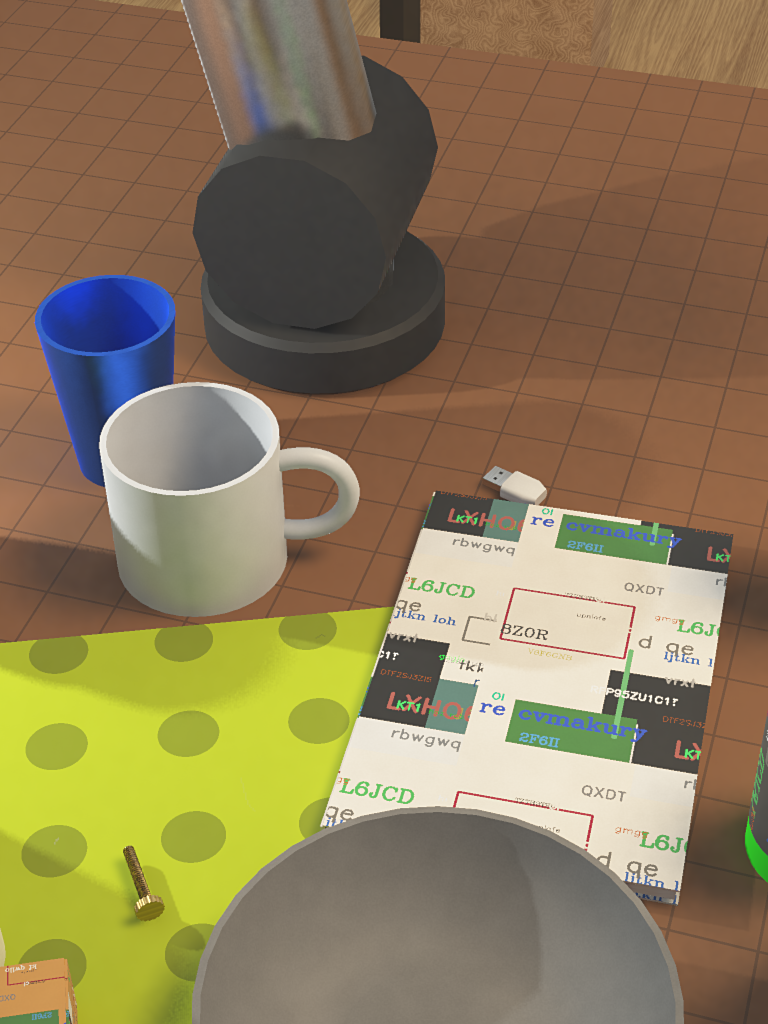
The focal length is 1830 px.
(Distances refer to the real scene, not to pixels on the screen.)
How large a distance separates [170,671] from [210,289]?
26.1 centimetres

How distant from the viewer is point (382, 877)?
0.73 meters

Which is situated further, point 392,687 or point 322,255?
point 322,255

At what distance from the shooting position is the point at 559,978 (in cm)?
70.9

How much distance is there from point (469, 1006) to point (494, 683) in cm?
16.5

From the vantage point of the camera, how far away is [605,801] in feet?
2.53

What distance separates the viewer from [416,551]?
0.89 meters

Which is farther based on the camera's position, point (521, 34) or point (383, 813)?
point (521, 34)

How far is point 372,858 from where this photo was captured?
2.398 ft

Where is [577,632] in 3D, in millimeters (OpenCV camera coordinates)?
(90, 56, 848)

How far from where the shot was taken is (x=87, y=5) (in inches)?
53.51

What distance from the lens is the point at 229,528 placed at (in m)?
0.84

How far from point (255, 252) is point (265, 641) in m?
0.22

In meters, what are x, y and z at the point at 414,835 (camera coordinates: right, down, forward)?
(0.012, 0.129, 0.733)

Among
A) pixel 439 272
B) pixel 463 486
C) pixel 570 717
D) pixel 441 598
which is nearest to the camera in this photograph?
pixel 570 717

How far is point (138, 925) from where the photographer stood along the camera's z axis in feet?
2.43

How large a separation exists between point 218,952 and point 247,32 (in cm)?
45.0
